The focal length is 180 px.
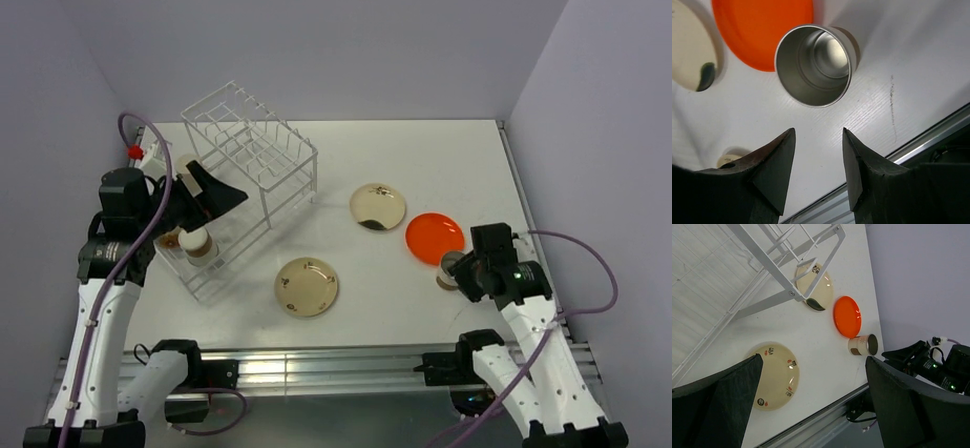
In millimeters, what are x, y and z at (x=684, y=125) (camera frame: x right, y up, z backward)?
(-327, -32, -423)

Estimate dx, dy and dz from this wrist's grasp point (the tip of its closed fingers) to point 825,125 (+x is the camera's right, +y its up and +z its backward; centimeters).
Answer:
(0.7, -0.3, -14.2)

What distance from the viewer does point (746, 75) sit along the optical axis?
301 millimetres

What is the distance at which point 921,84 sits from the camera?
220 mm

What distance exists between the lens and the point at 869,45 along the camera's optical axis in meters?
0.220

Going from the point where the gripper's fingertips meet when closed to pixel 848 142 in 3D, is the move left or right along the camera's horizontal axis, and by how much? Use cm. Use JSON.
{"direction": "right", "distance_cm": 2.0}

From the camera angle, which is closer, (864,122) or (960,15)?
(960,15)

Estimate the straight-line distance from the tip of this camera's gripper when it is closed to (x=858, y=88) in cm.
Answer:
12.1

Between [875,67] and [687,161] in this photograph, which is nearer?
[875,67]

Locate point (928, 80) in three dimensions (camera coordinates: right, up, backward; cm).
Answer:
(12.4, 3.6, -21.5)

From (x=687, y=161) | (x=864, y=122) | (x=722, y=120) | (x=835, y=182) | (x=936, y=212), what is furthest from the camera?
(x=687, y=161)

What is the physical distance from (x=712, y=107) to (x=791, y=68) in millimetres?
255

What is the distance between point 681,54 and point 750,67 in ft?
0.474

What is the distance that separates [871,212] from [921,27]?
0.202m

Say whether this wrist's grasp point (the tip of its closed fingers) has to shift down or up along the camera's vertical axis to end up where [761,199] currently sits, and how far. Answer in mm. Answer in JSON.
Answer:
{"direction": "down", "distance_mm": 17}

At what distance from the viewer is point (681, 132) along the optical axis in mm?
443

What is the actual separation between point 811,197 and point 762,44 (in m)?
0.308

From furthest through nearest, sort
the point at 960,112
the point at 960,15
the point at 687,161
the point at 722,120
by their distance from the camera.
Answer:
the point at 687,161
the point at 722,120
the point at 960,112
the point at 960,15

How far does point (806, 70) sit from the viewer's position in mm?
226

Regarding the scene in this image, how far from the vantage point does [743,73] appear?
302mm

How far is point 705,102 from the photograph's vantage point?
36.6cm

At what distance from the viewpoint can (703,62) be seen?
0.316 meters

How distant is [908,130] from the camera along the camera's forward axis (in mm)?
250

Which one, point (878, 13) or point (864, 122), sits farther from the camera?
point (864, 122)

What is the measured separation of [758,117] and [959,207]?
33.7 centimetres

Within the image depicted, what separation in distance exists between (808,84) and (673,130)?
0.433 meters

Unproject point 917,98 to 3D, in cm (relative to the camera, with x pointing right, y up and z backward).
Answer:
(11.6, 1.6, -22.9)
